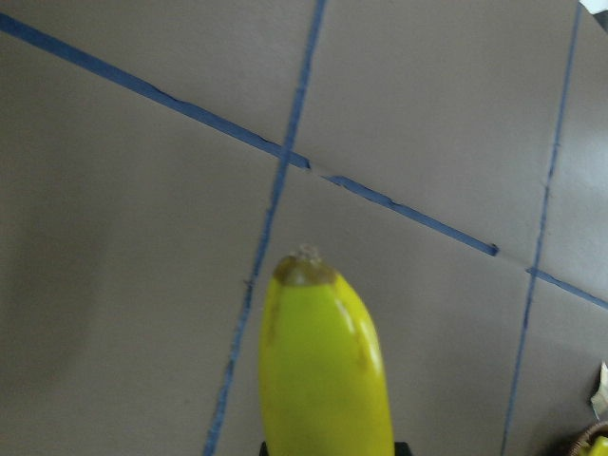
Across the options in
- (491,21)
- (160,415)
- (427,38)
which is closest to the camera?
(160,415)

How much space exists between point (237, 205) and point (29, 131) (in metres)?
0.146

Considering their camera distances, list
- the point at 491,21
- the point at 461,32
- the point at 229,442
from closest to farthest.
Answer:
1. the point at 229,442
2. the point at 461,32
3. the point at 491,21

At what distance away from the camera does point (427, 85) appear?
1.567 ft

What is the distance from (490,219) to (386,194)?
18.4 centimetres

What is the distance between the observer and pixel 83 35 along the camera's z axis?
28.4 centimetres

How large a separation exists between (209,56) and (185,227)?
13.0 cm

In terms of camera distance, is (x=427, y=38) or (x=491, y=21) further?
(x=491, y=21)

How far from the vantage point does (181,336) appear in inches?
12.87

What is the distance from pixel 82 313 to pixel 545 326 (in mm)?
607

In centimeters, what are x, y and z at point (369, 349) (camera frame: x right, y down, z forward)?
(1.9, 3.5, 13.1)

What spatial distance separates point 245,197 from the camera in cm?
35.4

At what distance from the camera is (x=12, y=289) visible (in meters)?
0.266

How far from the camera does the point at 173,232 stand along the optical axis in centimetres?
32.1

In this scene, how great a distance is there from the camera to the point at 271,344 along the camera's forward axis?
0.458 ft

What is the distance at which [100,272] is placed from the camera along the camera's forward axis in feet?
0.965

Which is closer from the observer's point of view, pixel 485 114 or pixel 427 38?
pixel 427 38

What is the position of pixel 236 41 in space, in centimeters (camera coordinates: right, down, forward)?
(-5.4, -14.8, 34.6)

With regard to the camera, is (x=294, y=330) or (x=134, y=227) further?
(x=134, y=227)

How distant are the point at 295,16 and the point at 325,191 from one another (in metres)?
0.152

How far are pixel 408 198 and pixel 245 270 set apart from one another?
200 mm

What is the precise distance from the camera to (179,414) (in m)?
0.327

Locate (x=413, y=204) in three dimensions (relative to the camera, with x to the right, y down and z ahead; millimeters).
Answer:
(116, -27, 469)
